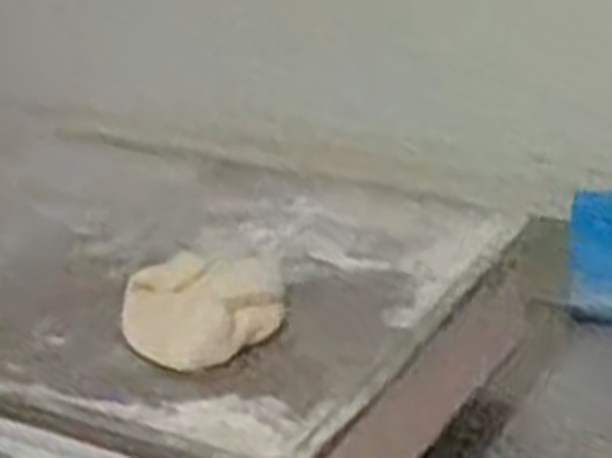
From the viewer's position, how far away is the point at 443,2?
2.857 ft

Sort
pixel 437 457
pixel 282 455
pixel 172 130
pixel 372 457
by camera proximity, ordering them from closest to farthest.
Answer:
pixel 282 455, pixel 372 457, pixel 437 457, pixel 172 130

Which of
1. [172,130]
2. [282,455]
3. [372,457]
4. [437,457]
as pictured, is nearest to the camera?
[282,455]

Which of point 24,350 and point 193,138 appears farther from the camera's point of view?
point 193,138

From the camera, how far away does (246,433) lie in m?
0.568

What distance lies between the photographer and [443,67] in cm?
88.1

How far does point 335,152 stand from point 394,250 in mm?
198

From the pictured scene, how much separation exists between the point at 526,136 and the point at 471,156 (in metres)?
0.037

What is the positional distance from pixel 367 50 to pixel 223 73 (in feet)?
0.305

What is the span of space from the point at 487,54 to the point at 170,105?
203 mm

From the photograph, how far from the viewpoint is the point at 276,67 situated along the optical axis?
34.08 inches

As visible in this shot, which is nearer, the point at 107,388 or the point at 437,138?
the point at 107,388

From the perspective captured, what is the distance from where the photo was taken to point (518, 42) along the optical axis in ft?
2.853

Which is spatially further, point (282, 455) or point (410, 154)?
point (410, 154)

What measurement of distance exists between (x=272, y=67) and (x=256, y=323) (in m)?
0.278

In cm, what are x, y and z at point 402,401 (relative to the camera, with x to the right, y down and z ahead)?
(4.3, 7.7, 61.5)

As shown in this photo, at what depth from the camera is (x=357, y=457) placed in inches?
23.25

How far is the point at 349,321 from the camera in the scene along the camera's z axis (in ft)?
2.098

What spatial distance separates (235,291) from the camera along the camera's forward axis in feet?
2.083

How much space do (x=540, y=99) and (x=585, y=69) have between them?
0.111 feet

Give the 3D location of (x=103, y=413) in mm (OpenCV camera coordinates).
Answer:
(-86, 79, 587)

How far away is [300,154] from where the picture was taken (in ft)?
2.904

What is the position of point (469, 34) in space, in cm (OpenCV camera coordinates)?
(10.4, -12.4, 87.4)
